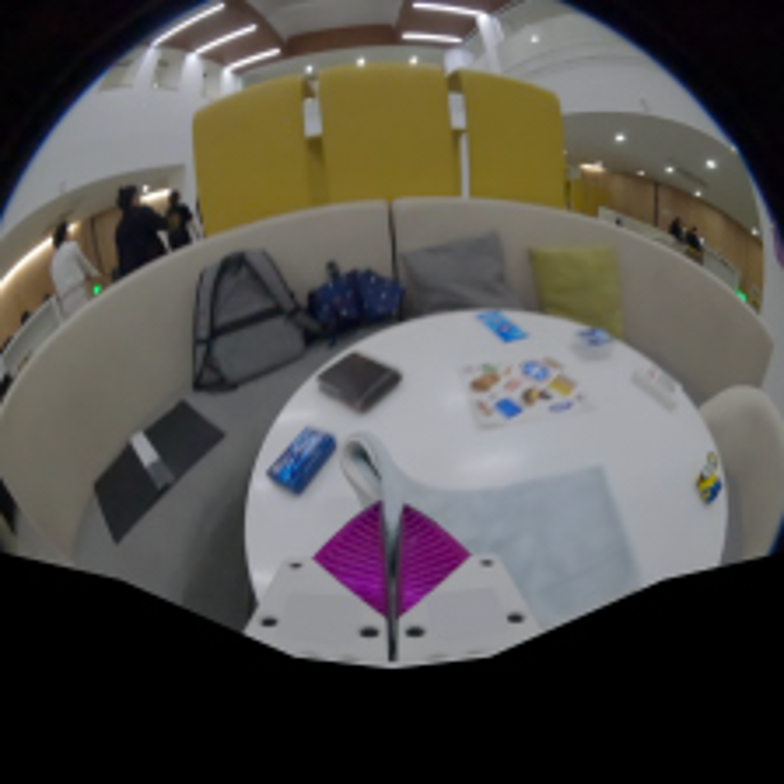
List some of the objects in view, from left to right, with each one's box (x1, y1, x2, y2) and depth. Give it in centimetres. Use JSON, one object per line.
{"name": "gray backpack", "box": [192, 252, 322, 392], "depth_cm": 95.4}
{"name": "blue tissue pack", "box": [266, 427, 336, 494], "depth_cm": 38.5}
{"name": "gray cushion", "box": [399, 231, 522, 315], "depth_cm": 107.7}
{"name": "colorful sticker sheet", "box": [462, 357, 592, 427], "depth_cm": 47.6}
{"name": "blue snack packet", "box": [476, 312, 528, 343], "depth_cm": 66.3}
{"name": "yellow cushion", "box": [528, 245, 623, 340], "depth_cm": 99.9}

